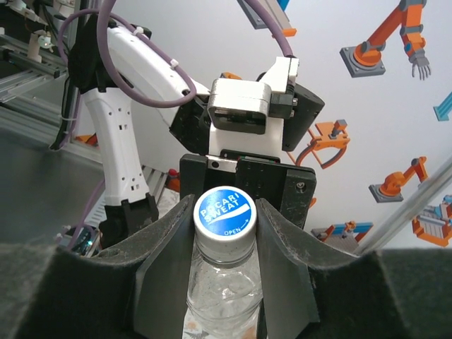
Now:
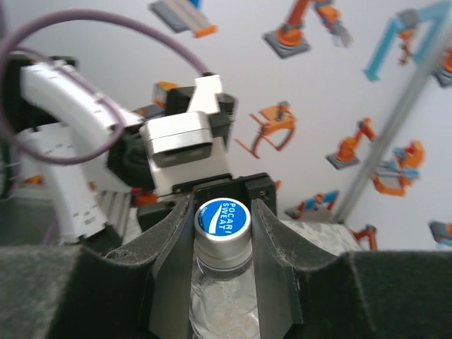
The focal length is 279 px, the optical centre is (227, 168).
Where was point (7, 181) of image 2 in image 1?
[61, 134]
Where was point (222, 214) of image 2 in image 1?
moved
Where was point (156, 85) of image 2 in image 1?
[222, 75]
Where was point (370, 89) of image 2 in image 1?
[436, 128]
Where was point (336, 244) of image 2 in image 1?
hidden
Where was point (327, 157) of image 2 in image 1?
[370, 187]
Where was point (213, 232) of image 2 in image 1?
moved
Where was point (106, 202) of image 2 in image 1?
[145, 175]
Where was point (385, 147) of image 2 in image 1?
[435, 192]
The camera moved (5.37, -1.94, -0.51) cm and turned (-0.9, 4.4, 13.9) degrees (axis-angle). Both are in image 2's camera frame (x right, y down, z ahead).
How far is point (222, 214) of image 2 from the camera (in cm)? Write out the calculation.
Same point in image 1: it moved, so can't triangulate
Depth by eye ≈ 11.7 cm
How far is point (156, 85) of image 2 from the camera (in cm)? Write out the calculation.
Same point in image 1: (222, 75)
Lens distortion: small
Without the rotation = (222, 75) rotated by (0.9, -4.4, -13.9) degrees = (178, 76)
Disparity in x = 178 - 156 = 22 px
Pixels from centre = 178 - 227 = -49 px
Depth = (focal length · move right - pixels from centre · move ahead) / disparity = (279 · 5.37 - (-49) · (-0.51)) / 22 = (1498.23 - 24.99) / 22 = 1473.24 / 22 = 67.0 cm
